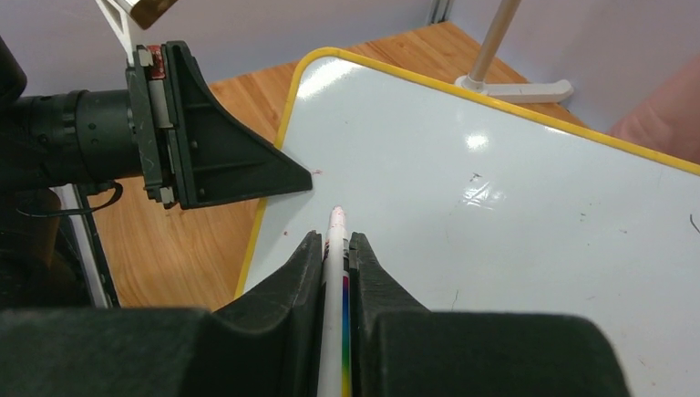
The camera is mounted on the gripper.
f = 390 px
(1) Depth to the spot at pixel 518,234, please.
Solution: 24.0 cm
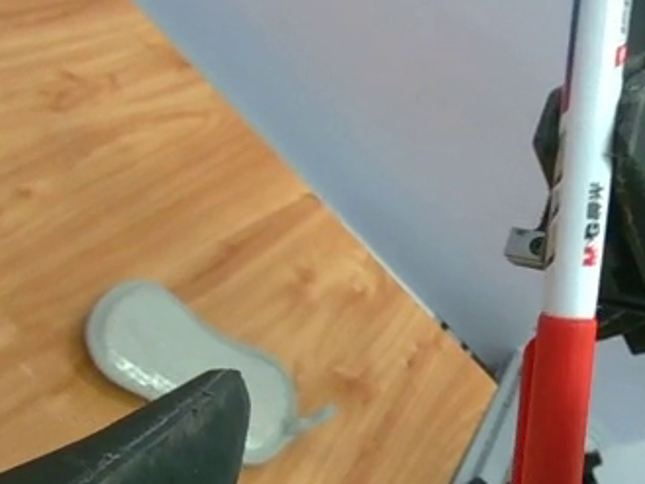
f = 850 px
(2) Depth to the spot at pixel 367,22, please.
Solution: 82.1 cm
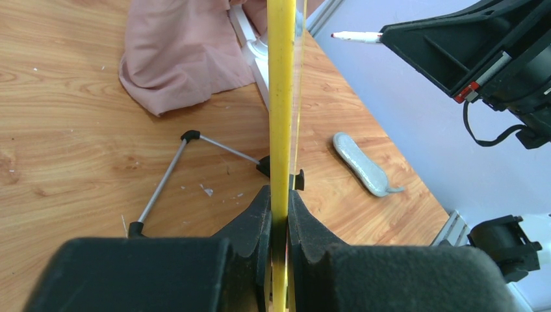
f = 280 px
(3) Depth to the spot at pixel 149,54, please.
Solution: 34.2 cm
